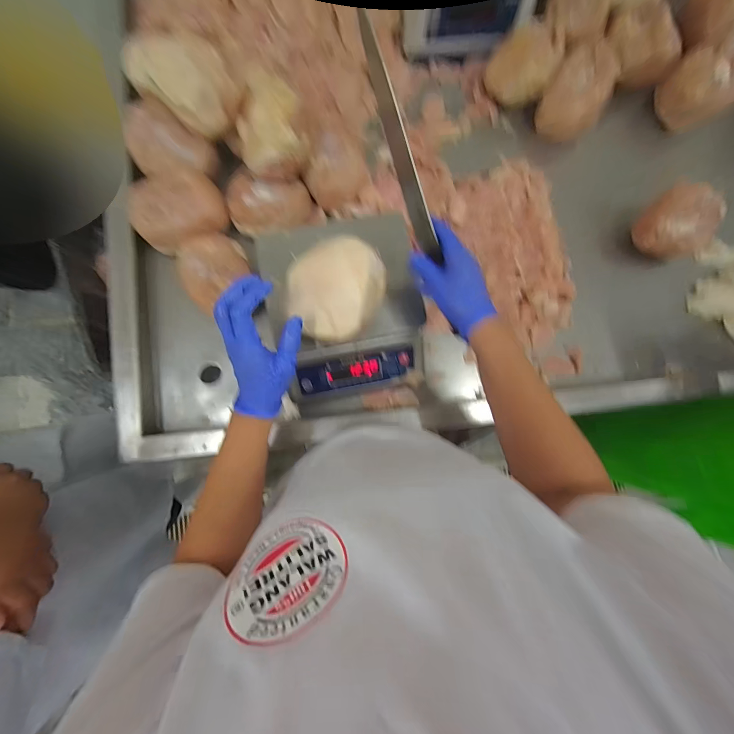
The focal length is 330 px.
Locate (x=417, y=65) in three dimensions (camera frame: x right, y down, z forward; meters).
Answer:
(0.101, -0.605, 0.672)

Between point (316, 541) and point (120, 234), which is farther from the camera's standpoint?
point (120, 234)

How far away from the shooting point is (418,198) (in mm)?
387

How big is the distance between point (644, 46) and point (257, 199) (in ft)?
2.520

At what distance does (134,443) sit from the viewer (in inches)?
20.18

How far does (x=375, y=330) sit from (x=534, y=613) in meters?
0.372

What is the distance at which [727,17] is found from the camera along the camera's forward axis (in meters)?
0.640

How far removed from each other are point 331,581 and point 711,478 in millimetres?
1013

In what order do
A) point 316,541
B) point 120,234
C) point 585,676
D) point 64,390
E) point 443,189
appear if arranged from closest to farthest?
point 585,676
point 316,541
point 120,234
point 443,189
point 64,390

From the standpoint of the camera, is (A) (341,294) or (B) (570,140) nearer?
(A) (341,294)

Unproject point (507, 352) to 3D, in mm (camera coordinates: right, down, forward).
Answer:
(154, -16, 368)

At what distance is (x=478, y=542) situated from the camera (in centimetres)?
20.6

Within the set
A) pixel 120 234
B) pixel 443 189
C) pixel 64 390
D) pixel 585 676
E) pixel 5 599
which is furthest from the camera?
pixel 64 390

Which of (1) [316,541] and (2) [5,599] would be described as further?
(2) [5,599]

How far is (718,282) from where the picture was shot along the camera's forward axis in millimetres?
648

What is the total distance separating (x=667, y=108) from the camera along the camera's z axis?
70.7 cm

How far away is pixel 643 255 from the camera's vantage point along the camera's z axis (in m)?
0.665

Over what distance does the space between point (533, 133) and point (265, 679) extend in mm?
900

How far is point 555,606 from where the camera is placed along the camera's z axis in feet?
0.583

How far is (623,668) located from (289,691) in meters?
0.156

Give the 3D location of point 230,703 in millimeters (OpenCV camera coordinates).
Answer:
(-67, 164, 163)

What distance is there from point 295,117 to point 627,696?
64.6 centimetres

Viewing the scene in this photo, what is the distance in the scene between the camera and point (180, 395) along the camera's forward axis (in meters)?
0.568
